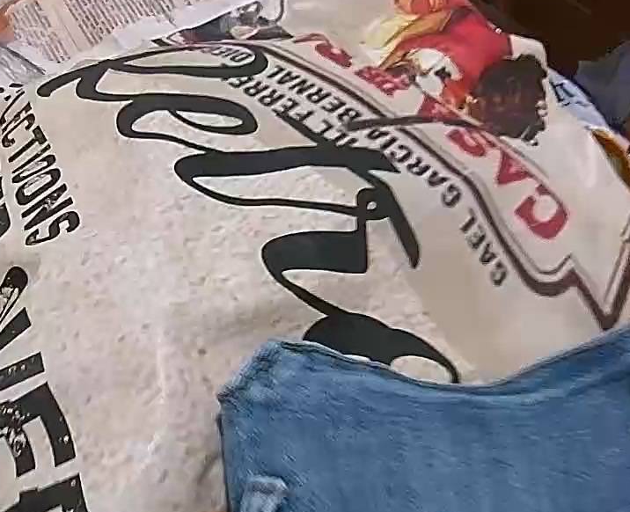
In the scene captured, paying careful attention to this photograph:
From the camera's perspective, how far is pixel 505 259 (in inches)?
9.19

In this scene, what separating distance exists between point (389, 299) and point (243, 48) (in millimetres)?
160

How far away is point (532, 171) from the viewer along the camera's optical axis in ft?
0.889

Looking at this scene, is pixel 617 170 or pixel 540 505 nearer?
pixel 540 505

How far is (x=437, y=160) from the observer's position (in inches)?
9.43

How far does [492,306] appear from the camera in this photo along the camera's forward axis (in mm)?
221

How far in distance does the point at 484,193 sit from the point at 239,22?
23.1cm

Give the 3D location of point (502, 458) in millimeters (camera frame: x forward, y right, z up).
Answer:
(126, 50, -48)

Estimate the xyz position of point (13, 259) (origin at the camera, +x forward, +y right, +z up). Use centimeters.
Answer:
(18.4, -11.3, 0.3)

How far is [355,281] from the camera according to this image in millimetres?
195

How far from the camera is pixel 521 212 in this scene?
0.808 feet

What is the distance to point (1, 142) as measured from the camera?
0.253m

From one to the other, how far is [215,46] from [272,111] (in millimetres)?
77

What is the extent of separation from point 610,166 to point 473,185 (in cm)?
17.6

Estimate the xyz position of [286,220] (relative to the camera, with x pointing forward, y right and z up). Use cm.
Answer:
(19.5, -1.0, 1.3)

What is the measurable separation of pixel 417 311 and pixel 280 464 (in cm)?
10.6

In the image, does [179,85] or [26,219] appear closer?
[26,219]

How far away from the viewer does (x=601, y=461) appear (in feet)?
0.425

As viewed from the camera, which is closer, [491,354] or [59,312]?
[59,312]

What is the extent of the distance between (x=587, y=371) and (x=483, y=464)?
5.5cm

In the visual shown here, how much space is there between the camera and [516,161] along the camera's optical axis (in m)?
0.267

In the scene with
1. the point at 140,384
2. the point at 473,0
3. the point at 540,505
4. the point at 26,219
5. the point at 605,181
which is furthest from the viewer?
the point at 473,0

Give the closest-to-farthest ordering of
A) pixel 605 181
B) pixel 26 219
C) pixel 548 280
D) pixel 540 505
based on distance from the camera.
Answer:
pixel 540 505 < pixel 26 219 < pixel 548 280 < pixel 605 181
